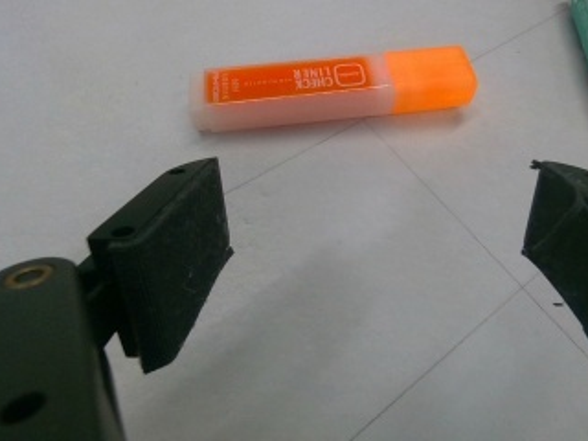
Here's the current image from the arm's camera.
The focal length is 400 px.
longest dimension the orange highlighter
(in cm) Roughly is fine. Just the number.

11

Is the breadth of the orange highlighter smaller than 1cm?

no

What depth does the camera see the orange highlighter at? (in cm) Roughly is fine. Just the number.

16

